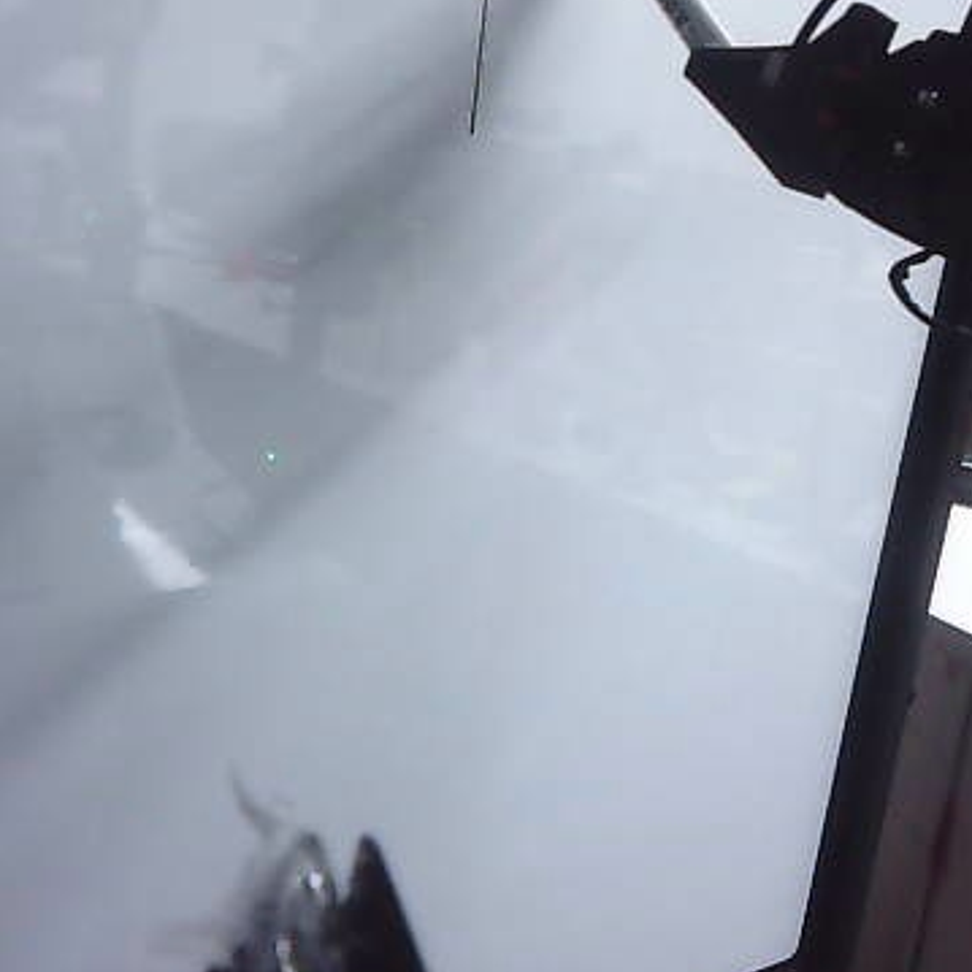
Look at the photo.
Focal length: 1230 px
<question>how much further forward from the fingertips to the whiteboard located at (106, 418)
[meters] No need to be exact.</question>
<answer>0.31 m</answer>
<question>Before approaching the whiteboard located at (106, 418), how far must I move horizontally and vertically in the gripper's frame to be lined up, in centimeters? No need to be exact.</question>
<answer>Left 12 cm, down 14 cm</answer>
